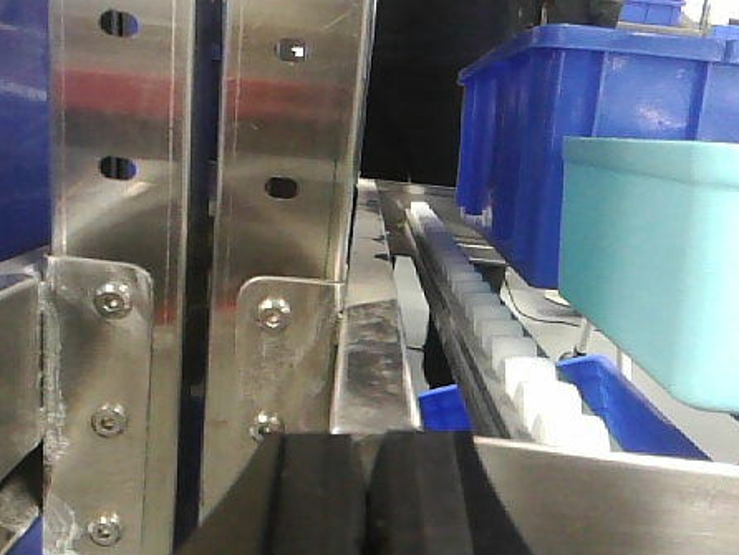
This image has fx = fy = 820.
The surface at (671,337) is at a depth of 35.2 cm.
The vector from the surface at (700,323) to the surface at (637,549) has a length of 15.2 cm.
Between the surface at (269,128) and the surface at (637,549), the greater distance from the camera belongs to the surface at (269,128).
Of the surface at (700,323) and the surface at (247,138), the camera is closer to the surface at (247,138).
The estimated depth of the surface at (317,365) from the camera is 31.2 cm.
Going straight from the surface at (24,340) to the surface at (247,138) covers 10.6 cm.
